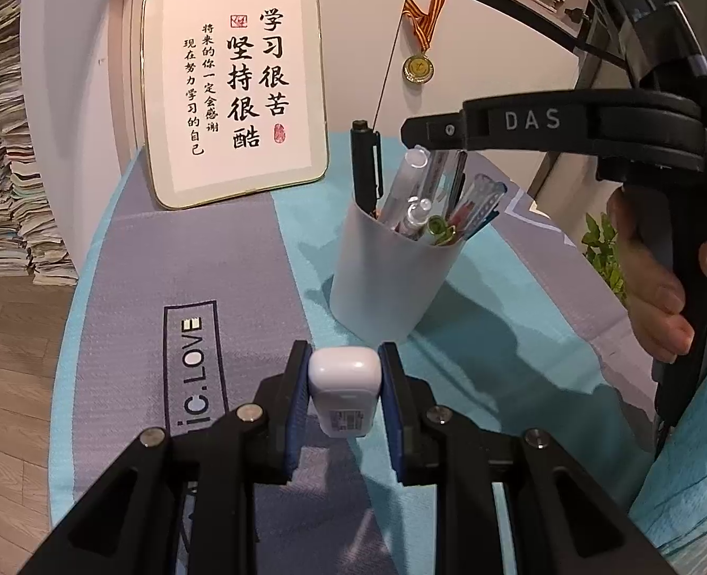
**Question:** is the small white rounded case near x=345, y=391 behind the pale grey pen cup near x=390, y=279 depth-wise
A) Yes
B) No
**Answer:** B

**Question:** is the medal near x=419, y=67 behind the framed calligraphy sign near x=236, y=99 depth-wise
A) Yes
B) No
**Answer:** A

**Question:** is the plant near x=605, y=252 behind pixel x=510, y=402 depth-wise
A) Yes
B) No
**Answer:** A

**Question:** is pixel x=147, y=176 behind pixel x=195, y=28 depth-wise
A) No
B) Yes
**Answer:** B

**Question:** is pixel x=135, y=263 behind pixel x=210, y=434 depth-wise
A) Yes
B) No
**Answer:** A

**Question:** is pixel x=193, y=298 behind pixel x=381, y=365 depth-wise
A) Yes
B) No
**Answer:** A

